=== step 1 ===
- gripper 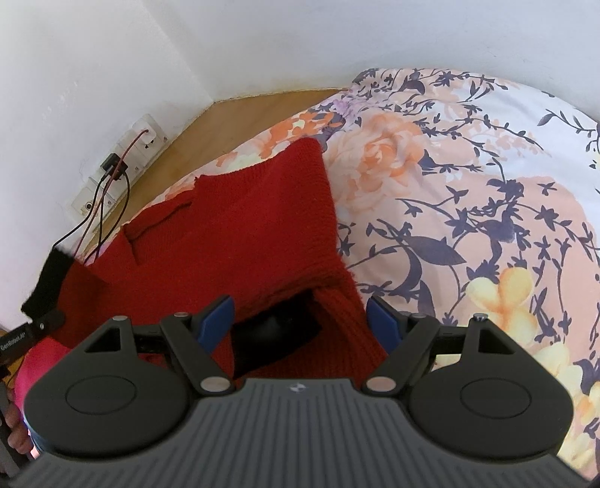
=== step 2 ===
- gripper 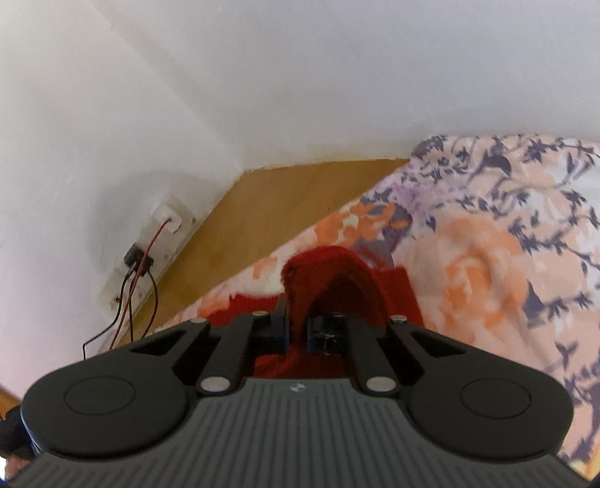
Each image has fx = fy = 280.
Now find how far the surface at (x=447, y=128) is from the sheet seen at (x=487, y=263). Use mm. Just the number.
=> 154
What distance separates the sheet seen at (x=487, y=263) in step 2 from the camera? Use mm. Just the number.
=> 163
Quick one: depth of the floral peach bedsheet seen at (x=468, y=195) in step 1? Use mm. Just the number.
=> 189
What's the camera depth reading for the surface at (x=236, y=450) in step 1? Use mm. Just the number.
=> 37
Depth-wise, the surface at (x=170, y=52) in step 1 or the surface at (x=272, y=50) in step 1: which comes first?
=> surface at (x=272, y=50) in step 1
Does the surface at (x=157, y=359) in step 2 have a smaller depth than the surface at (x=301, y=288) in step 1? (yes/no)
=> yes
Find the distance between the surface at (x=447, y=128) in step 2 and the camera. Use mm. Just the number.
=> 244
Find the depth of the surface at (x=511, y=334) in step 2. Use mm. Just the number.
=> 127
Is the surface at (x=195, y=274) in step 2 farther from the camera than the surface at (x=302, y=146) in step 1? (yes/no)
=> yes
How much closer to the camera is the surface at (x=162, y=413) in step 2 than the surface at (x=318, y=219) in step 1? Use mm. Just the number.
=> 138
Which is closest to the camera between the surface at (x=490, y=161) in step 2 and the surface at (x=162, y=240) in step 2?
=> surface at (x=490, y=161) in step 2
